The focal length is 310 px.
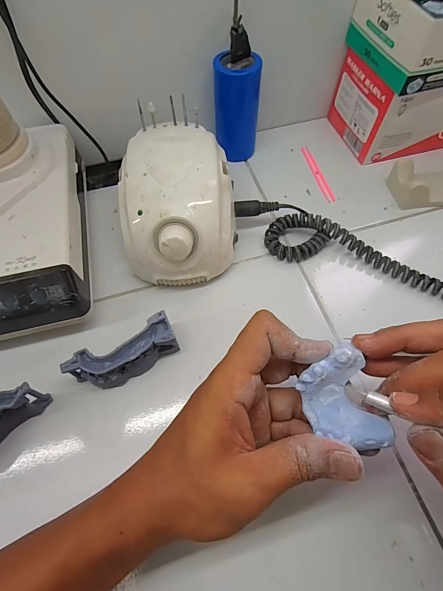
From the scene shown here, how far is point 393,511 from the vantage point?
21.3cm

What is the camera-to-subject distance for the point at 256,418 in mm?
205

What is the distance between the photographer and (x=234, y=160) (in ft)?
1.250

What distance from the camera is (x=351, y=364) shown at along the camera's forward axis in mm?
184

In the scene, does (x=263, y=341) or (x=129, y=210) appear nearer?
(x=263, y=341)

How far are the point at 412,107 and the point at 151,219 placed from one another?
0.297 metres

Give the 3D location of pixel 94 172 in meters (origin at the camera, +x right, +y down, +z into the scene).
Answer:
(-0.167, -0.161, 0.404)

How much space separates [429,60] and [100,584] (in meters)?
0.453

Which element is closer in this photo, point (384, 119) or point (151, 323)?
point (151, 323)

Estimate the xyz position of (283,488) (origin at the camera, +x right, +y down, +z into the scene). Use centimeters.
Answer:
(3.3, 10.2, 16.3)

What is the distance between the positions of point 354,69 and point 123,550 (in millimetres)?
472

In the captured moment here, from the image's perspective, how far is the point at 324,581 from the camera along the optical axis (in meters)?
0.200

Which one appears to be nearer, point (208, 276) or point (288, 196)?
point (208, 276)

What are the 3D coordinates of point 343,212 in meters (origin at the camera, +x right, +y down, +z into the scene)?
(0.136, -0.093, 0.344)

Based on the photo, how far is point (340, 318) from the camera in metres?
0.286

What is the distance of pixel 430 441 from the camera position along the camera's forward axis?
0.147 m

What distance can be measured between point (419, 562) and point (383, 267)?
0.752 feet

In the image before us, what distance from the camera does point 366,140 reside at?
1.159 feet

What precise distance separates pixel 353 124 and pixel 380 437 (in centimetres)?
35.1

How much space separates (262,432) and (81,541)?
4.63 inches

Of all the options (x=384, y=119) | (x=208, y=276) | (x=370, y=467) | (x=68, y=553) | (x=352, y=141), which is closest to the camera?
(x=68, y=553)

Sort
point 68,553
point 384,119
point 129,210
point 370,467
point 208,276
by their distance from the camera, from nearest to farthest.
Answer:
point 68,553 → point 370,467 → point 129,210 → point 208,276 → point 384,119

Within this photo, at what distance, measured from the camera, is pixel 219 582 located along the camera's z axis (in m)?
0.198
